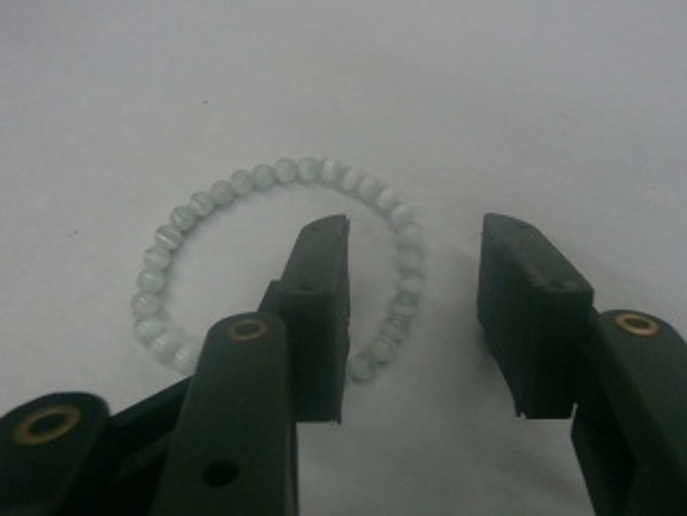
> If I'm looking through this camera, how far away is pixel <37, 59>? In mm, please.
It's about 147 mm away.
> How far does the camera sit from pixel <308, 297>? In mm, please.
Its depth is about 73 mm.
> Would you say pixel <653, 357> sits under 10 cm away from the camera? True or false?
True
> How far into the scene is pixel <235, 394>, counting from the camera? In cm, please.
It's roughly 6 cm from the lens.
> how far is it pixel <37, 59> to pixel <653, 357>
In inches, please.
Somewhere around 7 in.
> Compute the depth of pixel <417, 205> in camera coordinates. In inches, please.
Approximately 5 in.
